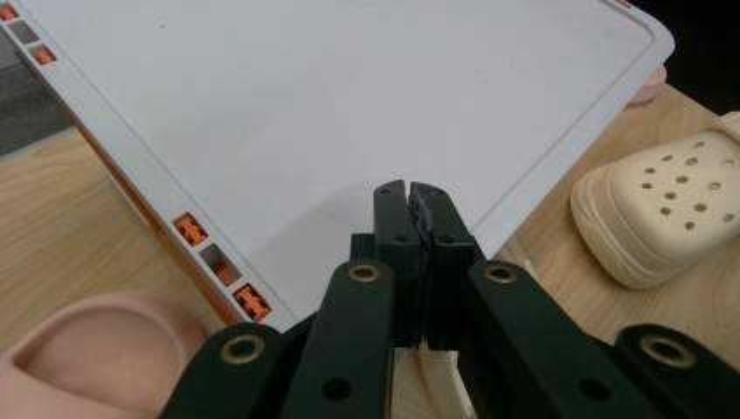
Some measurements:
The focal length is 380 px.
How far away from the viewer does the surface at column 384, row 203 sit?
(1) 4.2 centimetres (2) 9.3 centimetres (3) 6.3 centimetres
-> 2
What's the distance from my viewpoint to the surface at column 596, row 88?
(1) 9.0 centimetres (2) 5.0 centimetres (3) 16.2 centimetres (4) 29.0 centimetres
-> 3
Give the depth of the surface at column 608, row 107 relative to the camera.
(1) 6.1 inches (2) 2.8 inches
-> 1
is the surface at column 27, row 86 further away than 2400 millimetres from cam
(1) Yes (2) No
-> 2
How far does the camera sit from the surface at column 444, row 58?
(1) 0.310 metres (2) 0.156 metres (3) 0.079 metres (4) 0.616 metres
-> 2
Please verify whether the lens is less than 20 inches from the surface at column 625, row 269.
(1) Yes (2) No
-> 1
